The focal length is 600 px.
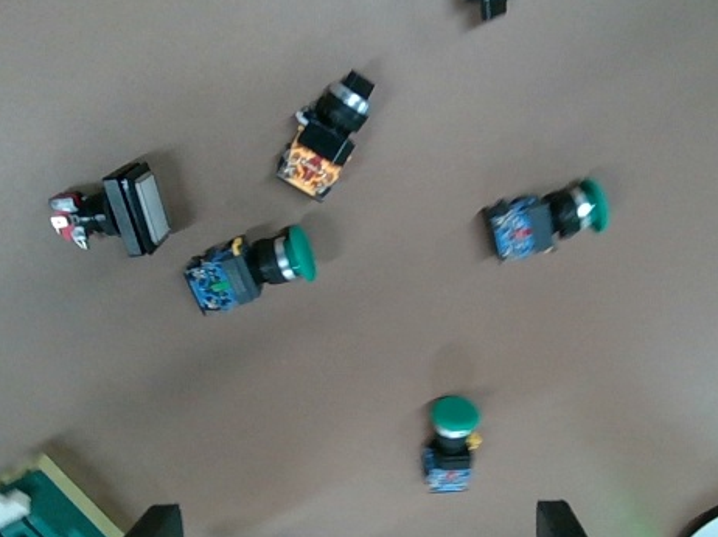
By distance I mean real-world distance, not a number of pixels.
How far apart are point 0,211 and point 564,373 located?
0.42 m

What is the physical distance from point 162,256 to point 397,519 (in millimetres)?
306

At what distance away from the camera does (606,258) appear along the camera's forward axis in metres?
0.44

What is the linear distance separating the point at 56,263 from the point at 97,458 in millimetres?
161

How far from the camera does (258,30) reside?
1.179ft

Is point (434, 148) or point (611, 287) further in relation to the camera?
point (611, 287)

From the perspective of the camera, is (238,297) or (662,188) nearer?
(238,297)

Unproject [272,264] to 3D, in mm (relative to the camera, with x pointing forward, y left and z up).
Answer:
(388, 54, 2)

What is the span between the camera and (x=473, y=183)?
1.340 ft

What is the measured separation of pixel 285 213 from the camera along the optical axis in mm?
404

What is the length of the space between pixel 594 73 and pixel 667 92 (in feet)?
0.18

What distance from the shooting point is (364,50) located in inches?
14.53

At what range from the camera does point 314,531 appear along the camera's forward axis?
0.52 meters

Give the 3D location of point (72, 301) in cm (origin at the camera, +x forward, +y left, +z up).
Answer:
(41.4, 19.1, -2.3)

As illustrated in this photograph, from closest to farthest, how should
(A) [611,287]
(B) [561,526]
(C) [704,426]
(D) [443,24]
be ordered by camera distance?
(B) [561,526]
(D) [443,24]
(A) [611,287]
(C) [704,426]

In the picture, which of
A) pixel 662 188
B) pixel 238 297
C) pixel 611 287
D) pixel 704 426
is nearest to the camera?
pixel 238 297

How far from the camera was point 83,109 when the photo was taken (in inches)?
14.49

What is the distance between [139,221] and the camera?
0.37 m

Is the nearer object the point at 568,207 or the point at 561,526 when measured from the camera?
the point at 561,526

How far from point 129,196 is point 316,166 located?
0.11 meters

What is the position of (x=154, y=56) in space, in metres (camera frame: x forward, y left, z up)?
(0.360, 0.118, 0.122)

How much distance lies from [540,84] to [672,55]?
3.62 inches

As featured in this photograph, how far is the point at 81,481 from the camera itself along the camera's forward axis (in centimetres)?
47.3
